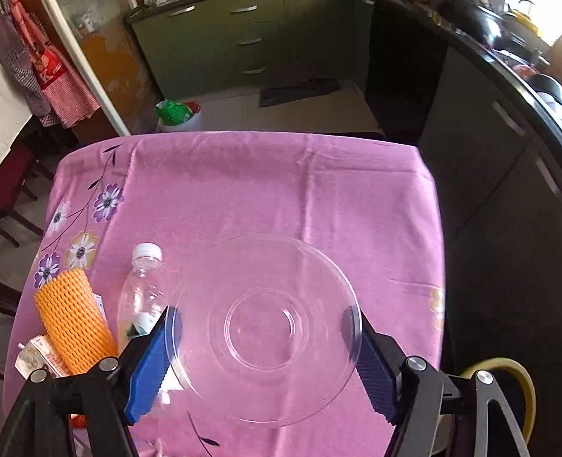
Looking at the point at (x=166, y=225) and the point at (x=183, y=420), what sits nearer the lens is the point at (x=183, y=420).
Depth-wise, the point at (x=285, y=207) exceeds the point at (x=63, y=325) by 12.0 cm.
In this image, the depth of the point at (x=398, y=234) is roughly 26.5 cm.
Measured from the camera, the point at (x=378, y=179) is 29.3 cm away.
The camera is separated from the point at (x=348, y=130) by 134.7 cm.
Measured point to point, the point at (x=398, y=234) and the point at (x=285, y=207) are 12.9 cm apart.
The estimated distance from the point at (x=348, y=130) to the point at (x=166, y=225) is 128.4 cm.
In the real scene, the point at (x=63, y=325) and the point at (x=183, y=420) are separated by 14.9 cm, point to point.
